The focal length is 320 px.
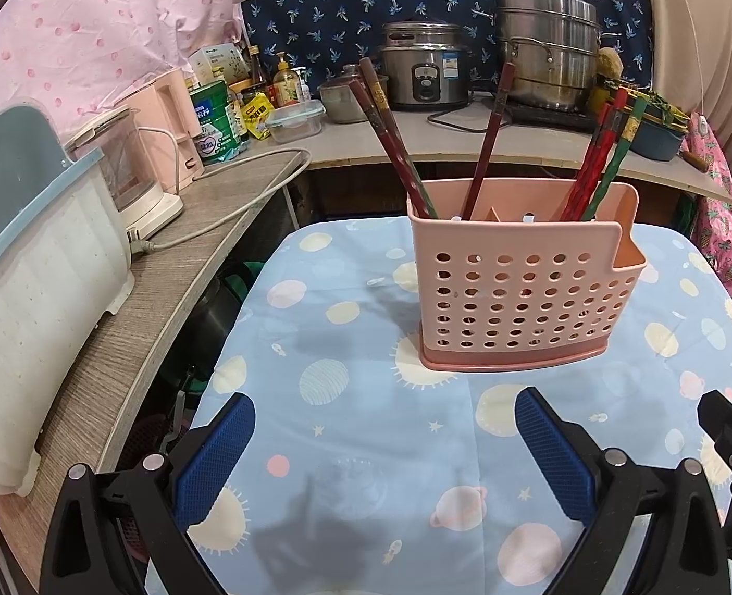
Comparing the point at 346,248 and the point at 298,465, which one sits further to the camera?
the point at 346,248

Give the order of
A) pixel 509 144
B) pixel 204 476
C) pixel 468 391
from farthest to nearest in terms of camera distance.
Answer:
pixel 509 144 > pixel 468 391 > pixel 204 476

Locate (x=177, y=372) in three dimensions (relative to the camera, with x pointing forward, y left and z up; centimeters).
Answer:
(49.7, 34.3, -13.4)

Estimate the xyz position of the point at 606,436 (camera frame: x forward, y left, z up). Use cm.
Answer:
(18.7, -19.3, -11.4)

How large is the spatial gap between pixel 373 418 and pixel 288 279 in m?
0.213

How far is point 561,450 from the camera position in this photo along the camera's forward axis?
0.231 feet

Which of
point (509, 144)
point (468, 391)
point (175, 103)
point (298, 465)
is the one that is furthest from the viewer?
point (509, 144)

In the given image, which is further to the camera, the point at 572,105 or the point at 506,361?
the point at 572,105

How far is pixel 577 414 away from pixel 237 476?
288 mm

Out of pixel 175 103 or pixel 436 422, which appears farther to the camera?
pixel 175 103

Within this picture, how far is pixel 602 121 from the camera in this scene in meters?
0.160

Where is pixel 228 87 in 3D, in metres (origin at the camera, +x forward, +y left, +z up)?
(0.736, 0.416, 0.617)

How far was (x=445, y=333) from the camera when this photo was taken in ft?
0.797

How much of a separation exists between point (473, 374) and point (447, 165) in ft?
1.637

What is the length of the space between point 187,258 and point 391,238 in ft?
0.873

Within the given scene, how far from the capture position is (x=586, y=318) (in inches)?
8.30

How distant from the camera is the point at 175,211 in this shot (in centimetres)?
44.0

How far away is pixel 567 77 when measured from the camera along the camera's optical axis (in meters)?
0.506

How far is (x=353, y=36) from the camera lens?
0.826 metres

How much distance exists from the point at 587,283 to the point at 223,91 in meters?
0.806

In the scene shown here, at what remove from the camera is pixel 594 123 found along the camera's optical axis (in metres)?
0.558

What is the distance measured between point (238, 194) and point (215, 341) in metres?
0.256

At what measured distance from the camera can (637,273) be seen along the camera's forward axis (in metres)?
0.178
